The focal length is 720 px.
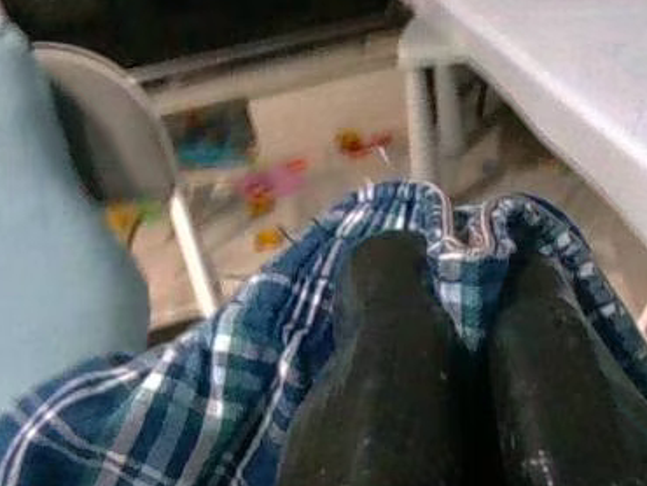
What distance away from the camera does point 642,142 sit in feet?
1.075

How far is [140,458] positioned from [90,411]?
0.013 meters

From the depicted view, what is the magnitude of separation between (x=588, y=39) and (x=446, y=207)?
42.5cm

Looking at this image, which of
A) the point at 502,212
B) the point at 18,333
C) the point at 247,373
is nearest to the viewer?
the point at 502,212

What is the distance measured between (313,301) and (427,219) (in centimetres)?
2.5

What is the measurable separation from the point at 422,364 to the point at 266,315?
5.4 centimetres

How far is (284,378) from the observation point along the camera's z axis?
0.108 metres

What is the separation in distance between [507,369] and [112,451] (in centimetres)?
7.2

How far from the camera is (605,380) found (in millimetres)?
62

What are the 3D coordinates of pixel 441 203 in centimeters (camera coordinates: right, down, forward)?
(1.6, -0.6, 9.7)

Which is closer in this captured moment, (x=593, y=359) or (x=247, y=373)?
(x=593, y=359)

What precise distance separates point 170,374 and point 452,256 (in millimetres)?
59

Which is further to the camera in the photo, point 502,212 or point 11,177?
point 11,177

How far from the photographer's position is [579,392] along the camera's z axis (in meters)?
0.060

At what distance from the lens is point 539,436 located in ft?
0.191

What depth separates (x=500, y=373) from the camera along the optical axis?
0.065m

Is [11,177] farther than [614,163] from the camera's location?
Yes

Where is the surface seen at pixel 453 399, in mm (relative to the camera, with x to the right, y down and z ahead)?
(12, 14, 62)

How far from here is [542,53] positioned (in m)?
0.469

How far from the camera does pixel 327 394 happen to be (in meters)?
0.065

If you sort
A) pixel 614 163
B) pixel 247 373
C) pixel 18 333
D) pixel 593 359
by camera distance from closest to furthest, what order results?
pixel 593 359
pixel 247 373
pixel 614 163
pixel 18 333

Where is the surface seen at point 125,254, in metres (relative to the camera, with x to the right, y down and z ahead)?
(-0.205, 0.011, 0.765)

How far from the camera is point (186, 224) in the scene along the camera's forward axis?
2.663 feet
